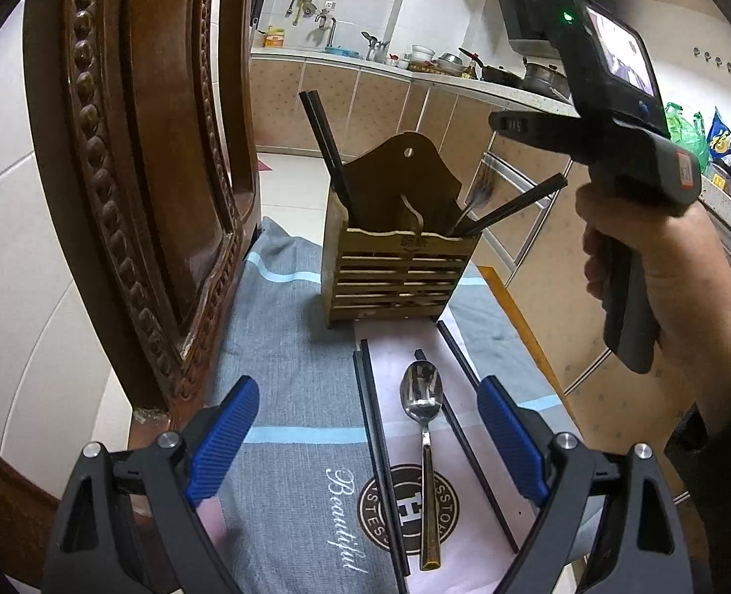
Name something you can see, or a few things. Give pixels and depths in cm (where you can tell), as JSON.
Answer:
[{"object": "blurred fork", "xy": [478, 195]}, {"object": "slatted wooden utensil holder", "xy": [397, 279], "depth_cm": 30.6}, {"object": "spoon", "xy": [422, 402], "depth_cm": 27.7}]

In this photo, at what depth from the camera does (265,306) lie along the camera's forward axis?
1.099 feet

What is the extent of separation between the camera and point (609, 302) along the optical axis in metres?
0.14

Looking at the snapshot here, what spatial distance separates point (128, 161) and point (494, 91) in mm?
1229

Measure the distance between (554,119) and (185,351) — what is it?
24.2cm

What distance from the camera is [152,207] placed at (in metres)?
0.12

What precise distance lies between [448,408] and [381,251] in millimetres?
166

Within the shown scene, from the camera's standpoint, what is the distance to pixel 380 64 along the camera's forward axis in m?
1.62

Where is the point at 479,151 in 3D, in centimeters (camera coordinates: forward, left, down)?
(103.9, -45.0, -57.5)

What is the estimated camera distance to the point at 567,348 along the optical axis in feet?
2.12

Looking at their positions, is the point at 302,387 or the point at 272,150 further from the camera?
the point at 272,150

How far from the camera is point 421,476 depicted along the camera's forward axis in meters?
0.22

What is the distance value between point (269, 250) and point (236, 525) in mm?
321

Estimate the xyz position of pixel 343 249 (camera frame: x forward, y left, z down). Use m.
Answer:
(0.260, 0.019, -0.041)

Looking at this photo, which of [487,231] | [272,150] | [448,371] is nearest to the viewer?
[448,371]

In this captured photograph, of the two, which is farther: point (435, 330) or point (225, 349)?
point (435, 330)

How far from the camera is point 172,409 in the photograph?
13.2cm

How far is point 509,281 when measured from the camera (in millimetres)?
895
